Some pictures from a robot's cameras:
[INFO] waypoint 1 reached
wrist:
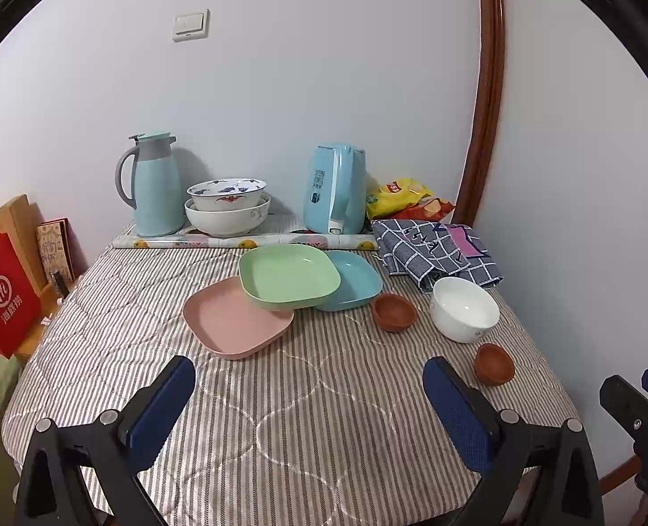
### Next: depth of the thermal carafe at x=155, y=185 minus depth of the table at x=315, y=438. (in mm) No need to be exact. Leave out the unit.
255

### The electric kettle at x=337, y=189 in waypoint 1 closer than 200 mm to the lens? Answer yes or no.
No.

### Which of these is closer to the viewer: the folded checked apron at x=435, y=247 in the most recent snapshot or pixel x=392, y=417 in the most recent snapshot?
pixel x=392, y=417 in the most recent snapshot

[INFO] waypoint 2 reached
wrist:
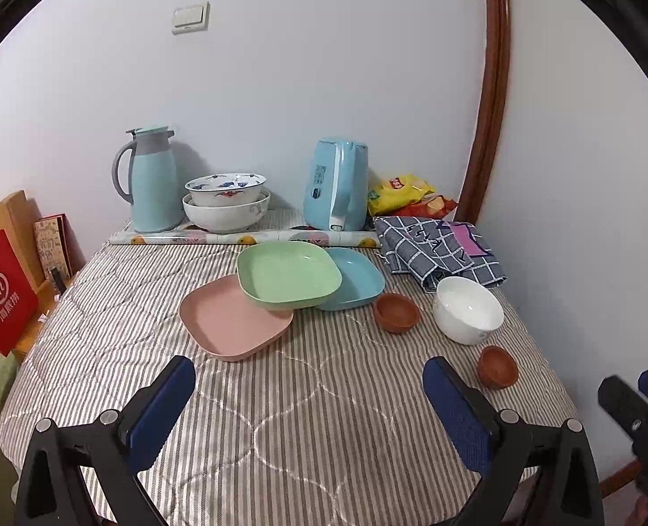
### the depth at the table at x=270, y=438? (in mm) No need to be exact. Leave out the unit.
236

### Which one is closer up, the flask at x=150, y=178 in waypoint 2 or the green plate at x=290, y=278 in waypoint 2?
green plate

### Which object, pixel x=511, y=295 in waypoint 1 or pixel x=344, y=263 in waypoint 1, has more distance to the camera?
pixel x=511, y=295 in waypoint 1

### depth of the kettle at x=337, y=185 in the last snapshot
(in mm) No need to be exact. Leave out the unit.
535

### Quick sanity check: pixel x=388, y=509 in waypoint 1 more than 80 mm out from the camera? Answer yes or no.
Yes.

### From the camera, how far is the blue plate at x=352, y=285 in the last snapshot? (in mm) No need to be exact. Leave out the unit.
462

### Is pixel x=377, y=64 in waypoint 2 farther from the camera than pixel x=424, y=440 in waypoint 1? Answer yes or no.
Yes.

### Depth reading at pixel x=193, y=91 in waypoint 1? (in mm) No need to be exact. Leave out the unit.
519

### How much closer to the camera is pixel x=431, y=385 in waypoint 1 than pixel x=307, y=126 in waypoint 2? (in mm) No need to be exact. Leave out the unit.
514

